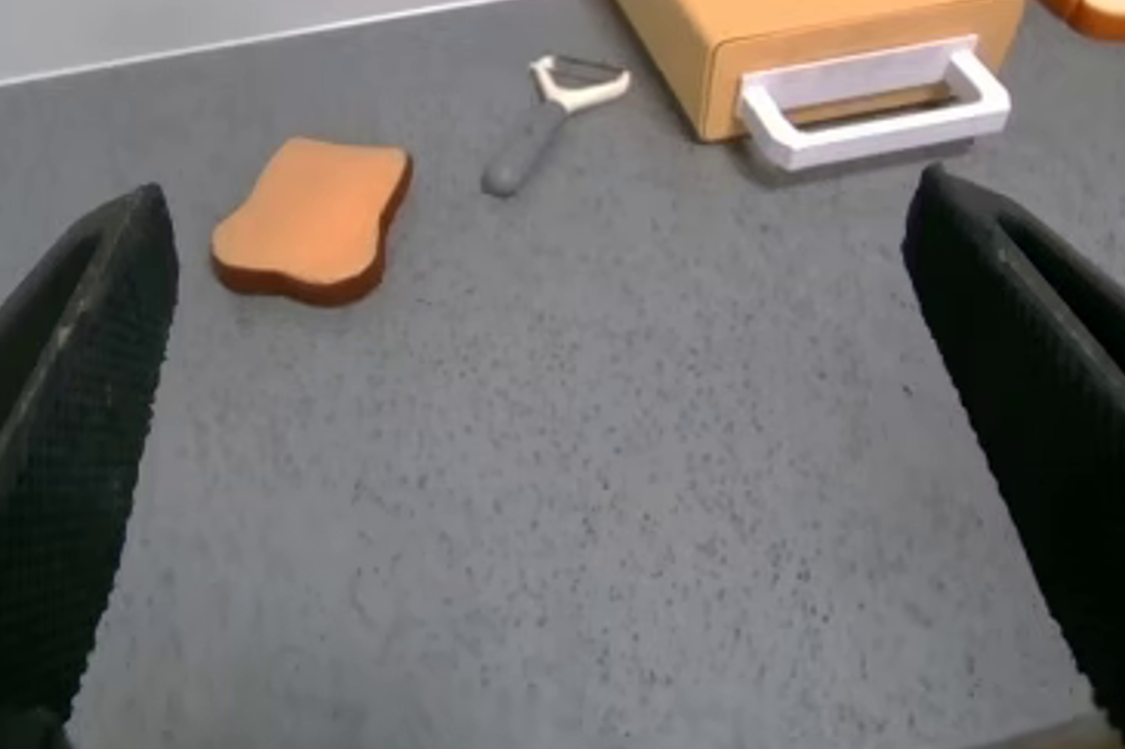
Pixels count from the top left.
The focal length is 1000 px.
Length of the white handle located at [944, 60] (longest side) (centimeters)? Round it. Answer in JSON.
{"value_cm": 15}

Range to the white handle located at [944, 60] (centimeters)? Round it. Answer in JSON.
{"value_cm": 59}

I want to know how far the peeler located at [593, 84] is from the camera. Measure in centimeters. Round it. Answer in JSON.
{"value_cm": 66}

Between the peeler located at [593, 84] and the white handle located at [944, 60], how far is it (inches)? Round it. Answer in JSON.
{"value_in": 8}

